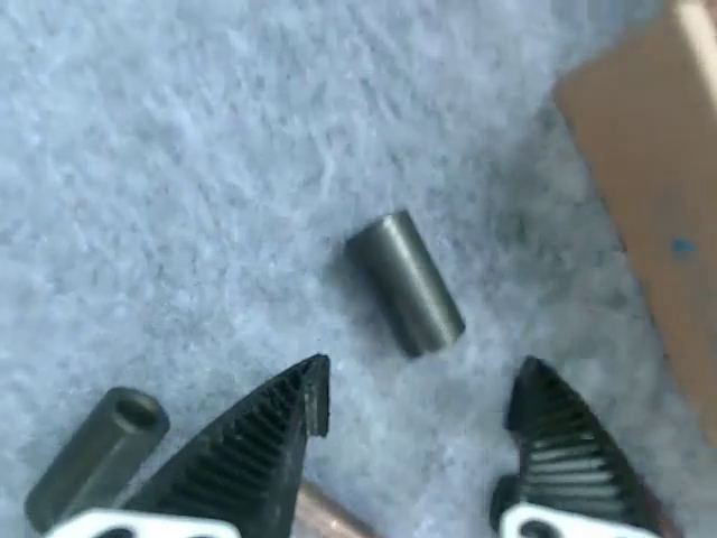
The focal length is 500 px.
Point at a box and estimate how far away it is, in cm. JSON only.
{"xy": [651, 157], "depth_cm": 10.8}
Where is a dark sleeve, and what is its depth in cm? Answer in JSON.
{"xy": [406, 284], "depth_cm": 12.0}
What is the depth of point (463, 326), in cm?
12.5
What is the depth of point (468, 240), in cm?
13.6
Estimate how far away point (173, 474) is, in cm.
8.2
